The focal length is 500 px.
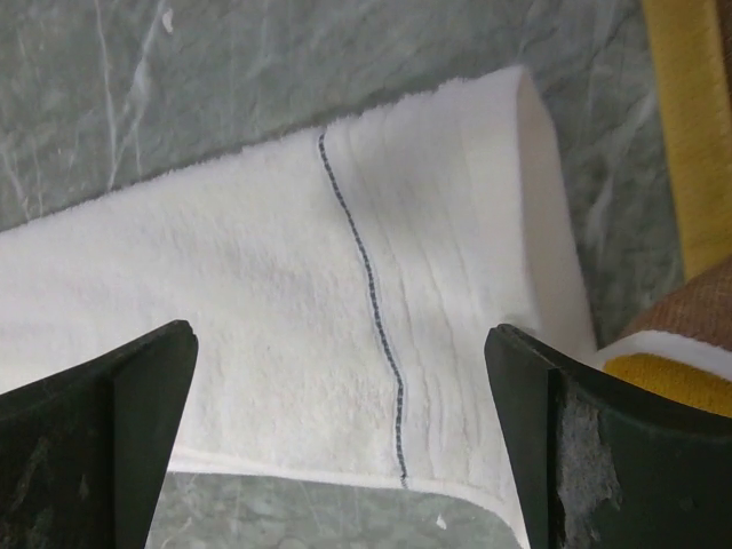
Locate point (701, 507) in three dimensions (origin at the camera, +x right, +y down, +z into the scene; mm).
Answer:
(39, 27, 58)

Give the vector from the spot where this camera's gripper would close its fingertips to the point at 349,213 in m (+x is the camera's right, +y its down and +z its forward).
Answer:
(0.001, -0.042, 0.043)

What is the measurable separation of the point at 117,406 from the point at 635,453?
95mm

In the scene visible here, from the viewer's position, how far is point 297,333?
22.2cm

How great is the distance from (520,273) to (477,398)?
0.194 ft

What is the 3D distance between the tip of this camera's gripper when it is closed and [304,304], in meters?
0.070

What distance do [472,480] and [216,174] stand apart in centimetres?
16.9

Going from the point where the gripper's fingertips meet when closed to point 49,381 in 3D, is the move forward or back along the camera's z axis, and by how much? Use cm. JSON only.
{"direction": "back", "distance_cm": 5.4}

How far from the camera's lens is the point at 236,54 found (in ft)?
0.689

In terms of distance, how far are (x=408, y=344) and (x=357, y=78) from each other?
0.103 meters

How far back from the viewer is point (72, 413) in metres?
0.086

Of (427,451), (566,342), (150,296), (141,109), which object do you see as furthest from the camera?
(150,296)

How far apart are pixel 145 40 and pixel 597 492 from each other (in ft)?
0.840

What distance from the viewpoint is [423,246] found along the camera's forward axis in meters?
0.180

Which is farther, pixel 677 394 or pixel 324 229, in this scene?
pixel 324 229

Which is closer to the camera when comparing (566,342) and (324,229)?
(566,342)

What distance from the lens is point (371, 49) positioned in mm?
180

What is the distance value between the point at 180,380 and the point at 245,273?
0.316ft

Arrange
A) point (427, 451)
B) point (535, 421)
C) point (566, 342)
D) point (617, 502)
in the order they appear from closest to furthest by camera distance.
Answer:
point (617, 502) → point (535, 421) → point (566, 342) → point (427, 451)

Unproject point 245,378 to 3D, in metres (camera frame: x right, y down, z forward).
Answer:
(-0.059, 0.051, 0.243)

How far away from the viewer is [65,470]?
8.4 cm

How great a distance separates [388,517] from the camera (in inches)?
8.55

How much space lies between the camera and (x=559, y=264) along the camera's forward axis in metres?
0.154

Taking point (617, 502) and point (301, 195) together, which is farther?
point (301, 195)

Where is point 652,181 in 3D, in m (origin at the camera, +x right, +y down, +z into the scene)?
(0.084, -0.027, 0.145)

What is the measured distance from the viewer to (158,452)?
0.122 metres

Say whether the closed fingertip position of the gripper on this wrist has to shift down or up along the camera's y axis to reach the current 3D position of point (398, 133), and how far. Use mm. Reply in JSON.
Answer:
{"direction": "up", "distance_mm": 67}
